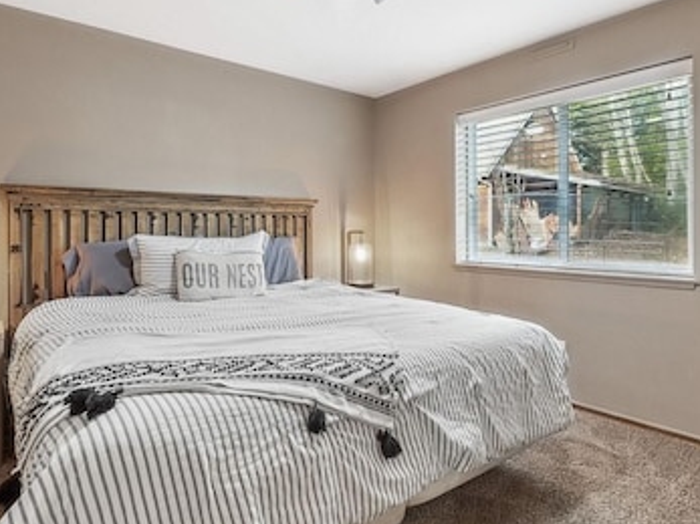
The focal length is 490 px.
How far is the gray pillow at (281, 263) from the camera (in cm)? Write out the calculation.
Edges: (283, 236), (283, 283)
Real size ≈ 33.1 cm
Size in the image = 283 − 236 = 47 px
Depth = focal length × real size ÷ size in the image = 490 × 33.1 ÷ 47 = 345.1 cm
